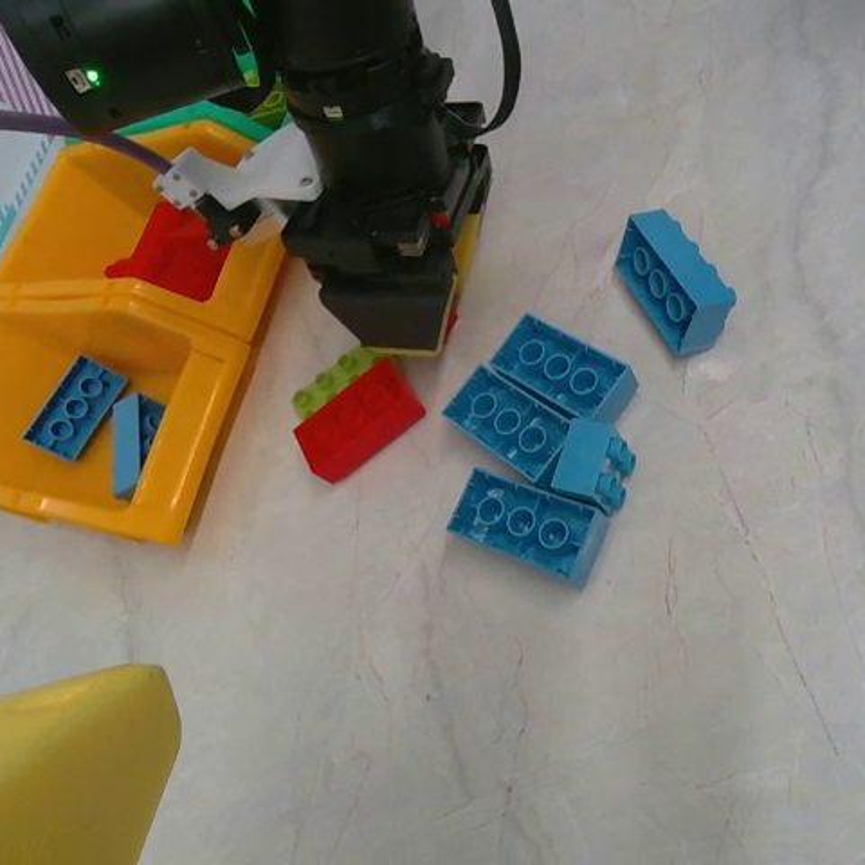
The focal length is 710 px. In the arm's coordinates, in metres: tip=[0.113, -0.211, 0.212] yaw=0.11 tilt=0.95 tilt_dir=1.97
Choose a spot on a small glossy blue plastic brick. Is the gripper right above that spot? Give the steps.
Small glossy blue plastic brick: pixel (680, 289)
Going straight down, the gripper lands at: (725, 742)
Gap right in the picture ≈ 0.007 m, after correcting for the viewing angle (in raw pixels, the point is left of the landing spot)
Gap up in the picture ≈ 0.184 m
Picture right, in the arm's axes = (cos(yaw), sin(yaw)) = (cos(0.11), sin(0.11)) = (0.994, 0.110)
Picture up, in the arm's axes = (-sin(yaw), cos(yaw)) = (-0.110, 0.994)
Move = gap right × picture right + gap up × picture up = 0.007 × (0.994, 0.110) + 0.184 × (-0.110, 0.994) = (-0.013, 0.184) m
Target = tip + move = (0.113, -0.211) + (-0.013, 0.184) = (0.100, -0.027) m
Distance to move = √((-0.013)² + 0.184²) = 0.184 m
Lined up (within 0.02 m)? 0.184 ≥ 0.02, so no
